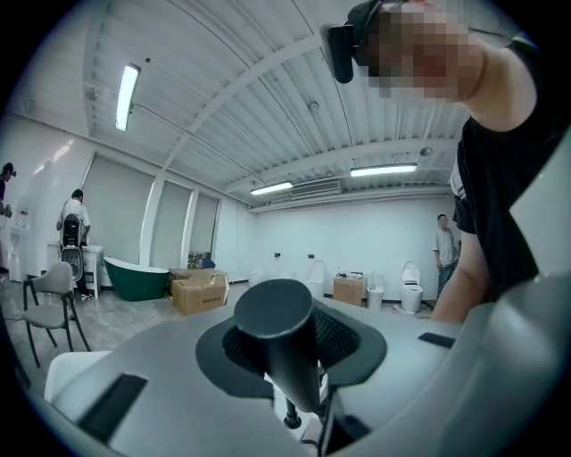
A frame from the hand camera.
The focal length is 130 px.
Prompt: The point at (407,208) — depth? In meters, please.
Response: 2.59 metres

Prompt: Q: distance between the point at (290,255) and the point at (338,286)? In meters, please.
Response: 1.79 metres

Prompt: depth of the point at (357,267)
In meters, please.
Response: 2.98 metres

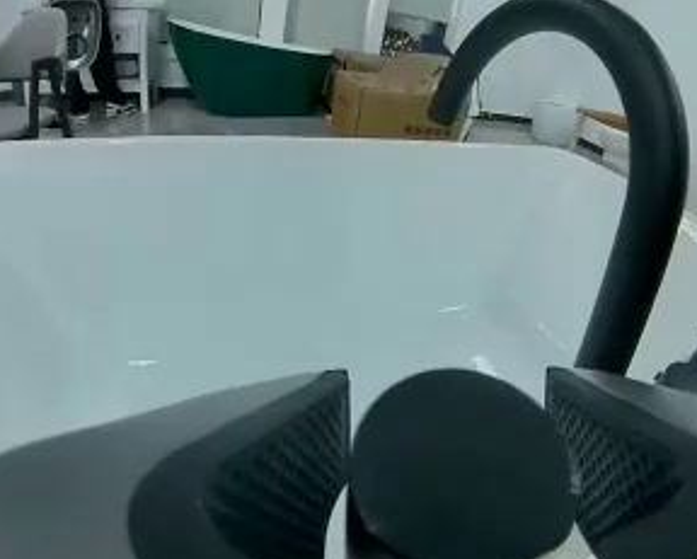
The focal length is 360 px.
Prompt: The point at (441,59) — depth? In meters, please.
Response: 2.07 metres

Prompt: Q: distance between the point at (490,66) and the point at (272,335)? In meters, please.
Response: 3.73 metres

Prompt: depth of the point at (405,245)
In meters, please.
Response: 0.85 metres

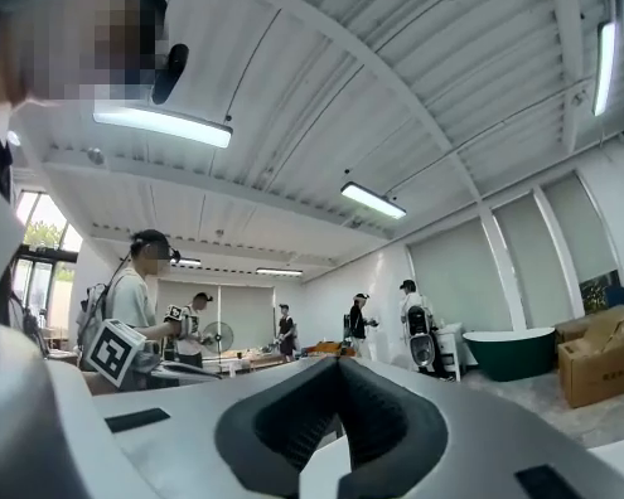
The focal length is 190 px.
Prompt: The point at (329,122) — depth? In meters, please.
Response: 1.65 metres

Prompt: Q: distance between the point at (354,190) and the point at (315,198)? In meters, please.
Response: 0.78 metres

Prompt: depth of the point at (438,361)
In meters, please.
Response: 2.19 metres

